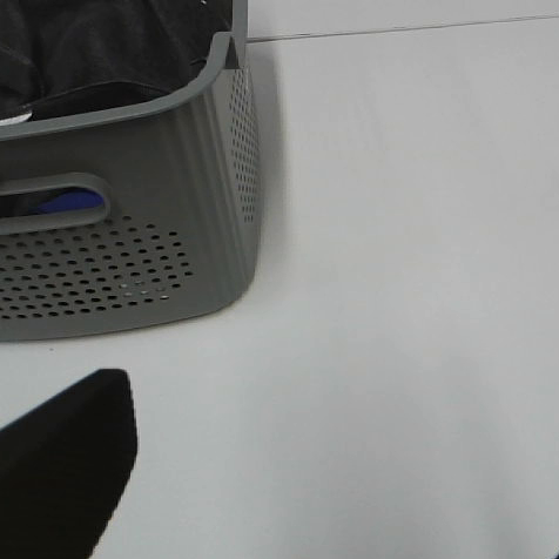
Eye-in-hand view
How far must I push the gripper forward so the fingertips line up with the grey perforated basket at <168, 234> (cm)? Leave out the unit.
23.5
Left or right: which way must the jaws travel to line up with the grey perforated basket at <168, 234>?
left
